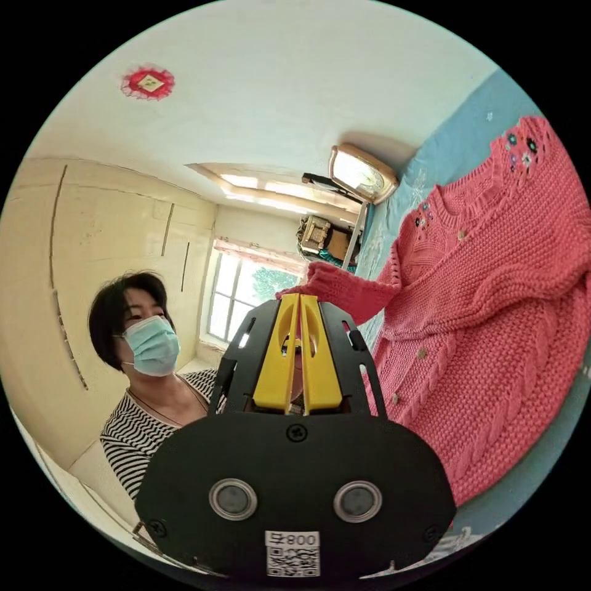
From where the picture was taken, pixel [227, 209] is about 3013 mm away.
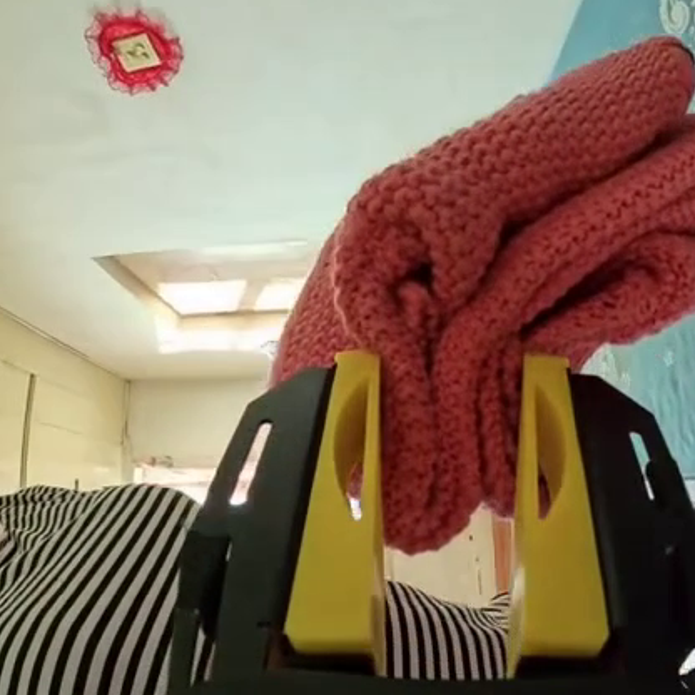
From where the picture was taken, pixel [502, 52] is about 921 mm away.
